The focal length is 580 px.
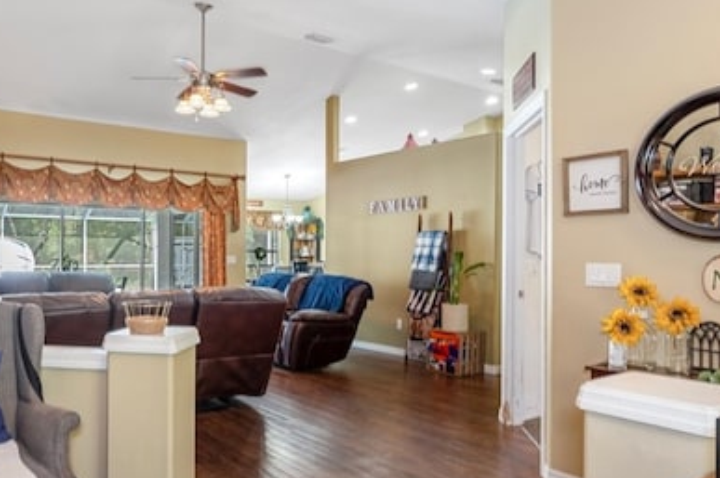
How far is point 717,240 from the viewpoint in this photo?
2.98 m

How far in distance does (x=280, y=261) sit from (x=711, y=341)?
12.7 m

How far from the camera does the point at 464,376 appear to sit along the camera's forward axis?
6120 mm

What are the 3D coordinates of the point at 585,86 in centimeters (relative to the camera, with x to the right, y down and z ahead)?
(116, -80, 335)

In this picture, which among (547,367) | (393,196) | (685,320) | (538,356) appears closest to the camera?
(685,320)

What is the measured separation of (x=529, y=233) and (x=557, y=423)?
165cm

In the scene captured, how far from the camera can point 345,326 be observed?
20.3ft

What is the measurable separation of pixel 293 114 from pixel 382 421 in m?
5.27

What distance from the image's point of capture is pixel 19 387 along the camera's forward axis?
2119 millimetres

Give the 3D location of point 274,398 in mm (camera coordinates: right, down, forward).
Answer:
(-753, 1391, 4907)

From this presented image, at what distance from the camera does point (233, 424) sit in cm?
410

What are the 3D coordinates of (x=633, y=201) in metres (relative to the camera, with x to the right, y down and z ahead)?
(1.35, -0.18, 3.19)

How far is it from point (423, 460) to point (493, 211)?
11.5 feet

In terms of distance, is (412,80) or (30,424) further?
(412,80)

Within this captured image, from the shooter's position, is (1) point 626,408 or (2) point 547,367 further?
(2) point 547,367

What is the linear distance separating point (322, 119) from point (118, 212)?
11.2 feet

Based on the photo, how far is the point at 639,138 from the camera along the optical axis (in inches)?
125

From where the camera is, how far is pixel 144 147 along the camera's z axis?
304 inches

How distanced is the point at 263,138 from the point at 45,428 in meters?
7.65

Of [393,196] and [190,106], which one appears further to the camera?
[393,196]

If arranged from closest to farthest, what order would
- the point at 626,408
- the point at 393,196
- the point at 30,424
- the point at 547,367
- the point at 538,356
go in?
1. the point at 626,408
2. the point at 30,424
3. the point at 547,367
4. the point at 538,356
5. the point at 393,196

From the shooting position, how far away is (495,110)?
9.07m

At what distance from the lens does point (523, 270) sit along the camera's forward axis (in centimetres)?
460
